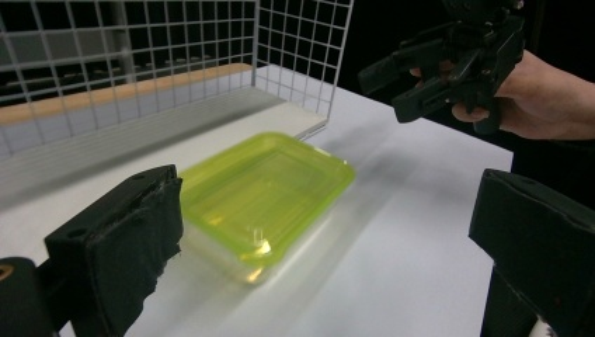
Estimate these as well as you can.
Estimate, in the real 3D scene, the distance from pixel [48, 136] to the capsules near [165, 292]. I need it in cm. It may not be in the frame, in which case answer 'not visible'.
not visible
Any container in view?
Yes
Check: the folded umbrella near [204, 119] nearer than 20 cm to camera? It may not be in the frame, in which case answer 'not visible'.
not visible
